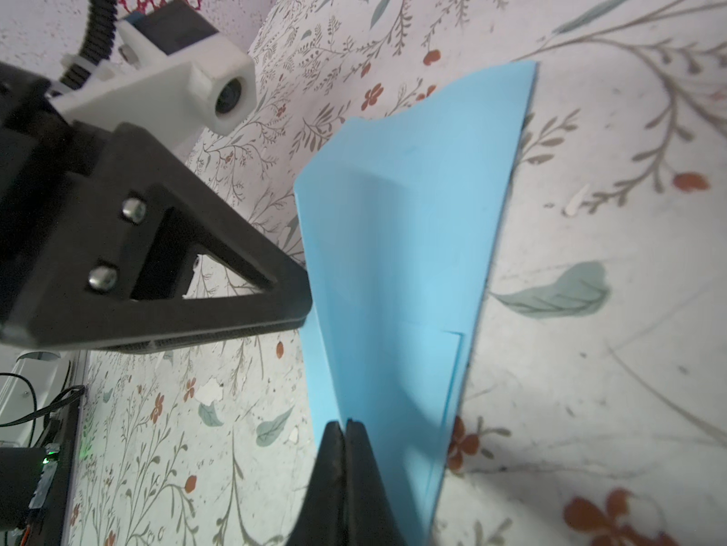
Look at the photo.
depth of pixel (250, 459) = 13.8 cm.
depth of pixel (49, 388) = 39.3 cm.
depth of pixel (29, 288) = 7.3 cm.
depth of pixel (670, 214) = 7.9 cm.
